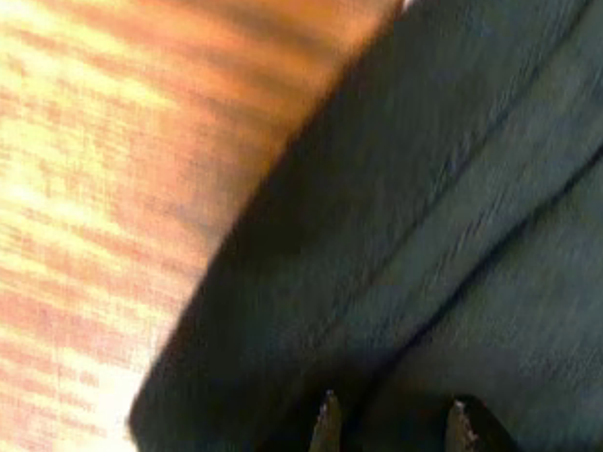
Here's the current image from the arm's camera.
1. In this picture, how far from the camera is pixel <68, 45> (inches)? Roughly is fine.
Around 4in.
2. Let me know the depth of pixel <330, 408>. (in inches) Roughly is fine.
Close to 4in.
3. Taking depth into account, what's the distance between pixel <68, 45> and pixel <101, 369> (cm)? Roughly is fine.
Best guess: 5cm.
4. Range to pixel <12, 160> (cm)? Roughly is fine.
I'd estimate 10cm.
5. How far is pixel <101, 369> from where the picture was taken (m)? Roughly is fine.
Maybe 0.10m.
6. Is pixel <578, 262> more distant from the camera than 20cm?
No
